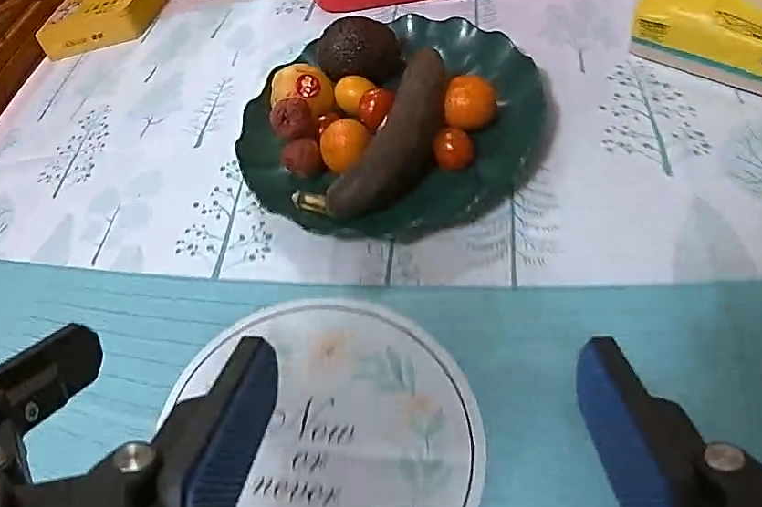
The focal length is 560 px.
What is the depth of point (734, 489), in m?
0.070
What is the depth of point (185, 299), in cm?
36.9
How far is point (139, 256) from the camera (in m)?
0.399
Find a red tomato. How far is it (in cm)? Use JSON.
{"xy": [376, 104], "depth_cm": 40.8}
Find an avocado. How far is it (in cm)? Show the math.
Location: (360, 46)
Endpoints: (319, 46), (400, 51)
Apparent span = sqrt((400 - 319)^2 + (51 - 46)^2) = 81 px
Actual span: about 6.8 cm
Distance = focal length * actual span / apparent span = 560 * 6.8 / 81 = 47.0 cm
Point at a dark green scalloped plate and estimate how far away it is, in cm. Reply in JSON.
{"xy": [507, 150], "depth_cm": 38.9}
